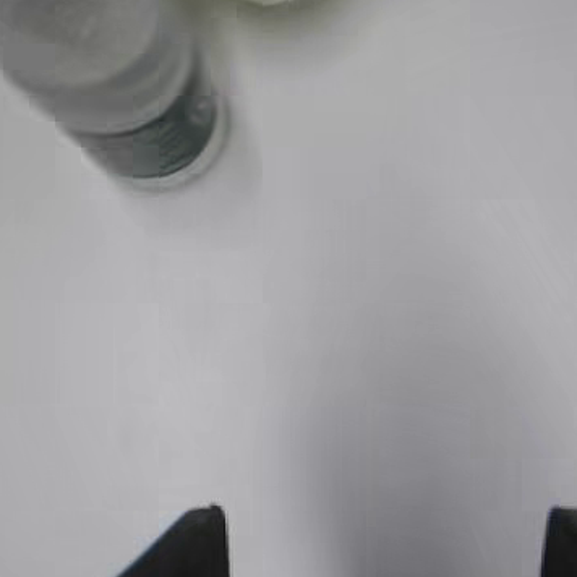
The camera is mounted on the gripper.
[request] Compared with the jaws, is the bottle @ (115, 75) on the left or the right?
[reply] Left
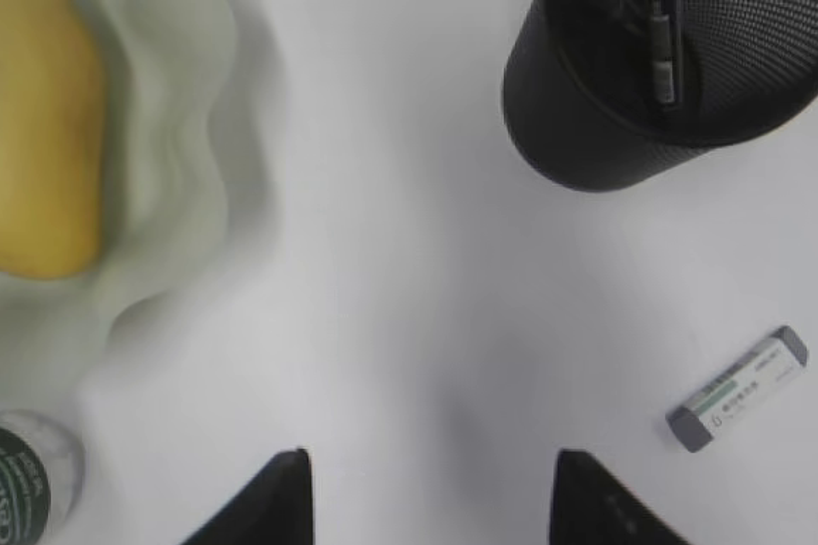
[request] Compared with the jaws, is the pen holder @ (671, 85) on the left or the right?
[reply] Right
